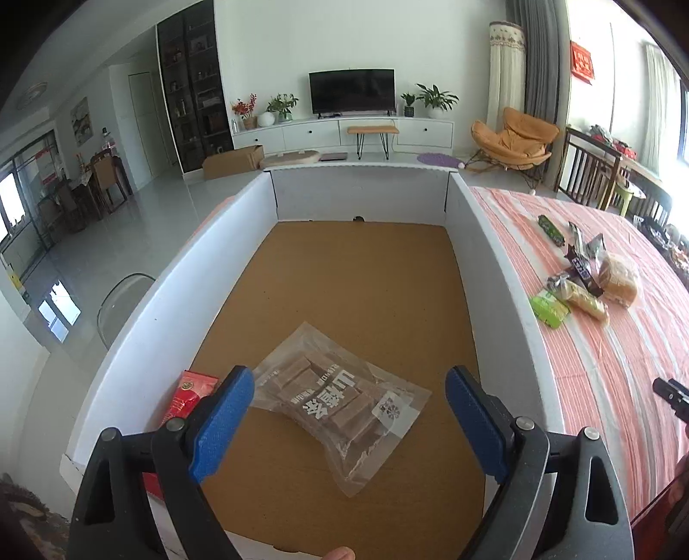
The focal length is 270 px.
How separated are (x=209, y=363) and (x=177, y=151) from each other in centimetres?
334.3

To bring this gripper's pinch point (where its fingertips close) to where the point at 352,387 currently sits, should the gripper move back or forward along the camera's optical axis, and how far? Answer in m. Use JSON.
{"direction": "forward", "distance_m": 0.077}

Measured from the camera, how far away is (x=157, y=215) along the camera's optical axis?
6.506 feet

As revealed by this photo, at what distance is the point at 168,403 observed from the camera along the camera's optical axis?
0.612 feet

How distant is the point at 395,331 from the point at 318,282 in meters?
0.112

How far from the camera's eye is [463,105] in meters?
2.046

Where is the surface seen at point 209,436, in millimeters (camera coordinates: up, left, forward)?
(-43, 43, 65)

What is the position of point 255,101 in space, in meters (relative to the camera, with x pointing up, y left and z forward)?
(2.071, 0.987, 2.147)

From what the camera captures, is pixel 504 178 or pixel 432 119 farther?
pixel 432 119

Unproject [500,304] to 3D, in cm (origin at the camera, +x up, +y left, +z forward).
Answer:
(-0.7, -11.9, 18.4)

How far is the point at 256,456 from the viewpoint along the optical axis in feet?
0.567

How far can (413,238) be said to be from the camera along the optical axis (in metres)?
0.368

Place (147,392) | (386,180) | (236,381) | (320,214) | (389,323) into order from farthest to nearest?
(320,214), (386,180), (389,323), (147,392), (236,381)

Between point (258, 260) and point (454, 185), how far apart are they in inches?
11.27

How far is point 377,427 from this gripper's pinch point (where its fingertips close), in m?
0.086

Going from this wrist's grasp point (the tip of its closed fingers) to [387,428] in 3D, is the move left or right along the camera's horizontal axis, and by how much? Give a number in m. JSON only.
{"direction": "right", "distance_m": 0.031}

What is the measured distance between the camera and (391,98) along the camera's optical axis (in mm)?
2116

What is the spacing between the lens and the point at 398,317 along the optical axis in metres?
0.269

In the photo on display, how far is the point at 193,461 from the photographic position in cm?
5.3

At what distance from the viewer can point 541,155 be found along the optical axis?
4.520 ft

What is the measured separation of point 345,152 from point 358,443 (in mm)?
2732

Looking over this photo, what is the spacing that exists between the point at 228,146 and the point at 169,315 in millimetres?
2979

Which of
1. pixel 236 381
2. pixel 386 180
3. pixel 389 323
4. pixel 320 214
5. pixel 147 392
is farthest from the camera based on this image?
pixel 320 214

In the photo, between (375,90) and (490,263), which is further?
(375,90)

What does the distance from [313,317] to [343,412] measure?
0.112 metres

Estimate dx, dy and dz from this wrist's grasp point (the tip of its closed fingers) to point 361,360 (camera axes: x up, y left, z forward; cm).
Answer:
(-2.3, -1.3, 10.3)

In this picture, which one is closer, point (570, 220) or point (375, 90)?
point (570, 220)
